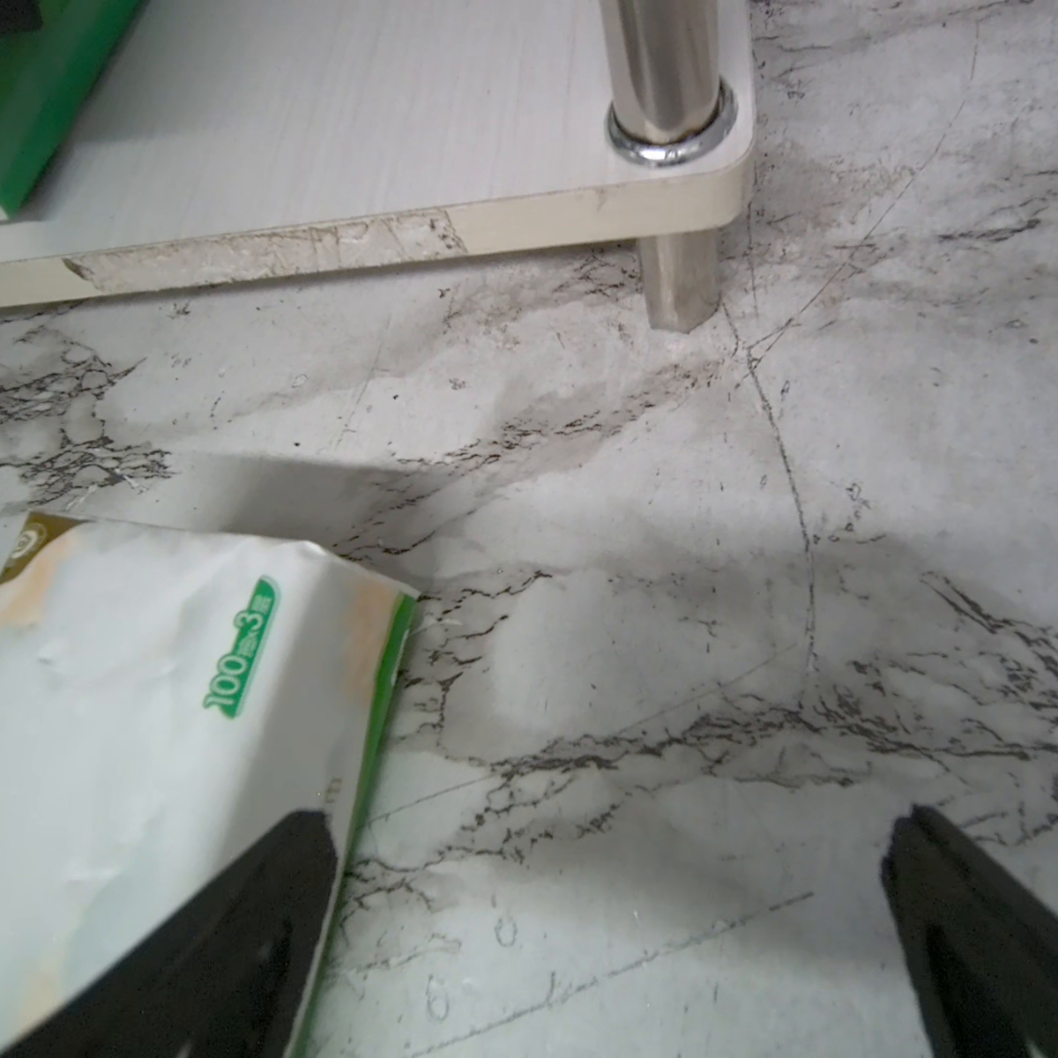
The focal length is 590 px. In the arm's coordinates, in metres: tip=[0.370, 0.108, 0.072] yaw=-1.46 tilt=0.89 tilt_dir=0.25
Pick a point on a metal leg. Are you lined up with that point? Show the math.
Metal leg: at (663, 108)
Spot straight below the gripper: (653, 831)
Error right in the image: about 0.012 m
Error up in the image: about 0.139 m
Image right, in the arm's axes = (cos(yaw), sin(yaw)) = (cos(-1.46), sin(-1.46)) = (0.111, -0.994)
Image up, in the arm's axes = (-sin(yaw), cos(yaw)) = (0.994, 0.111)
Move = error right * image right + error up * image up = 0.012 * (0.111, -0.994) + 0.139 * (0.994, 0.111) = (0.139, 0.004) m
New position = tip + move = (0.370, 0.108) + (0.139, 0.004) = (0.509, 0.112) m
Distance to move = sqrt(0.139^2 + 0.004^2) = 0.139 m
Lined up (within 0.02 m)? 0.139 >= 0.02, so no
